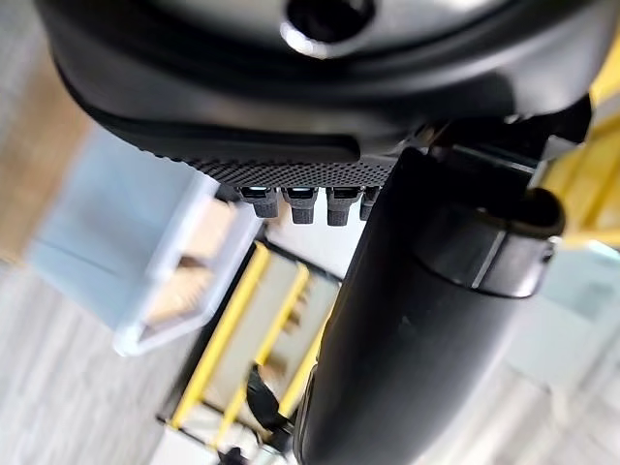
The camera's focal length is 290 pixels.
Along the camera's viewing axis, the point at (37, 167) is 61.0 cm out.
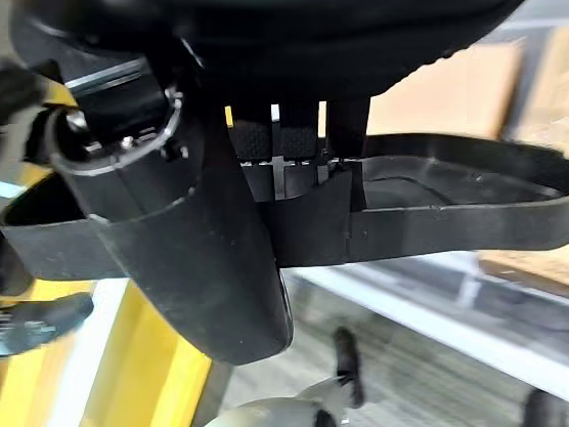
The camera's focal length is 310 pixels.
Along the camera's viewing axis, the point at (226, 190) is 6.6 cm out.
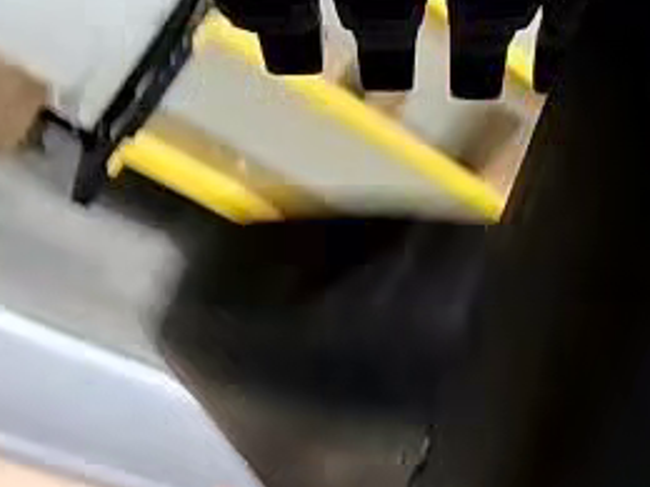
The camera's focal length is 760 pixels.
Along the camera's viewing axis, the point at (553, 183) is 6.6 cm out.
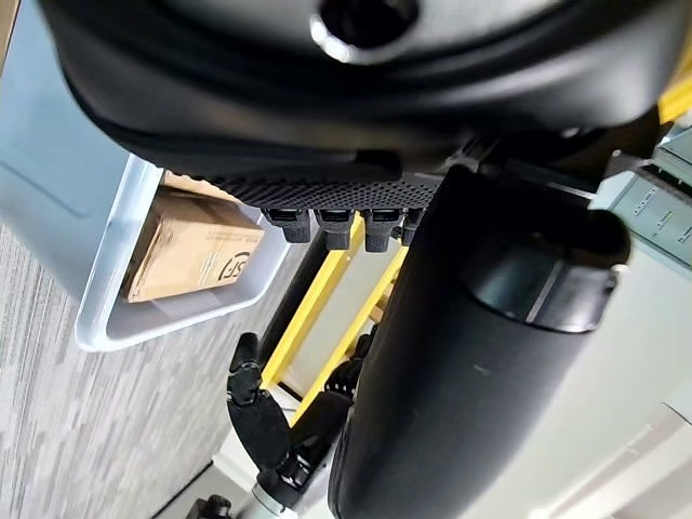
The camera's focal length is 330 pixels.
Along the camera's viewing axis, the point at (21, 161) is 38.6 cm out.
